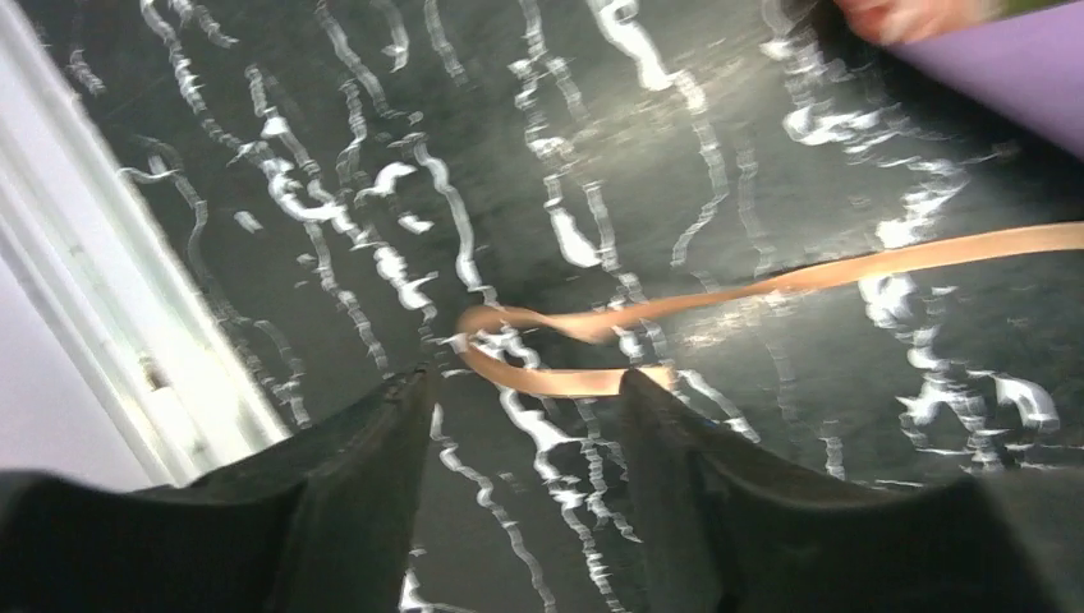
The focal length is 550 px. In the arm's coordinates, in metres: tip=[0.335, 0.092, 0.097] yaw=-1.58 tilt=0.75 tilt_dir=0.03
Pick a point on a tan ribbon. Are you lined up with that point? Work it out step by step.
Tan ribbon: pixel (1059, 236)
Where the gripper would land if lowered straight down: (534, 331)
Gap right in the picture ≈ 0.205 m
Gap up in the picture ≈ 0.039 m
Picture right, in the arm's axes = (cos(yaw), sin(yaw)) = (cos(-1.58), sin(-1.58)) = (-0.009, -1.000)
Picture up, in the arm's axes = (-sin(yaw), cos(yaw)) = (1.000, -0.009)
Move = gap right × picture right + gap up × picture up = 0.205 × (-0.009, -1.000) + 0.039 × (1.000, -0.009) = (0.037, -0.205) m
Goal = tip + move = (0.335, 0.092) + (0.037, -0.205) = (0.372, -0.113) m
Distance to move = √(0.037² + (-0.205)²) = 0.208 m
Lined up (within 0.02 m)? 0.208 ≥ 0.02, so no
